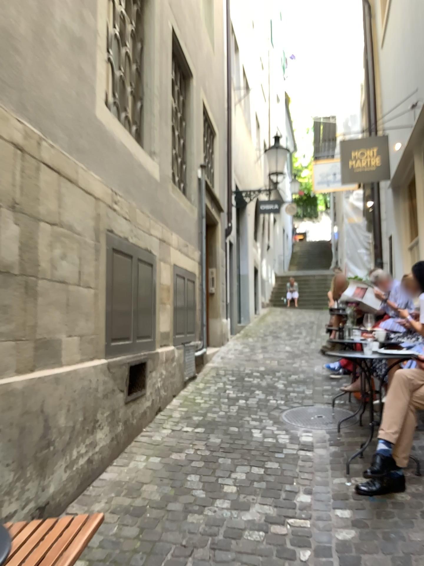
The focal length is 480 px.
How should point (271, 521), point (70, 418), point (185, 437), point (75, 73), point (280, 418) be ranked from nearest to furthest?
point (271, 521)
point (70, 418)
point (75, 73)
point (185, 437)
point (280, 418)

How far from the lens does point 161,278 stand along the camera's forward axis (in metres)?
4.59

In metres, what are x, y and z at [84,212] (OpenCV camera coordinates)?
(-0.80, -0.43, 2.96)

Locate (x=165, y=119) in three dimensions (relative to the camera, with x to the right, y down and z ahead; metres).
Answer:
(-0.46, -1.58, 4.69)

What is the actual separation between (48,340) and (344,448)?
2.22 meters

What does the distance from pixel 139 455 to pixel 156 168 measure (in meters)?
2.59

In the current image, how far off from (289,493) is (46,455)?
1389 millimetres

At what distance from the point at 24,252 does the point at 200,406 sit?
2.79 meters

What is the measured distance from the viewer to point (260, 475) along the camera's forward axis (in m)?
3.05

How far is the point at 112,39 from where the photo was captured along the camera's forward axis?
392 cm

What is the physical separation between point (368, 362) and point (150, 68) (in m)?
3.33

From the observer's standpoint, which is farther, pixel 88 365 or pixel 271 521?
pixel 88 365

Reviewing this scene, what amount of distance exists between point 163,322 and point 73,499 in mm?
2197

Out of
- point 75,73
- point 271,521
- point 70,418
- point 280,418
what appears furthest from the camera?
point 280,418

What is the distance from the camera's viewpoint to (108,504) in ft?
8.62

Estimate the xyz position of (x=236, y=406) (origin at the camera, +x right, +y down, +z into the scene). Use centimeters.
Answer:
(23, 121, 461)

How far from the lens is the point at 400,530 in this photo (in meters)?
2.35

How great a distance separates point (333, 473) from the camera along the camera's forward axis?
120 inches

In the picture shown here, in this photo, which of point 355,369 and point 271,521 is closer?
point 271,521

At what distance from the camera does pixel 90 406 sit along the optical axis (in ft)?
9.57

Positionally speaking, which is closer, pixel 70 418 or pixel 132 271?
pixel 70 418

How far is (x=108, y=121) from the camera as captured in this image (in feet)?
11.4

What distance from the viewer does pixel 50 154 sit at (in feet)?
8.38
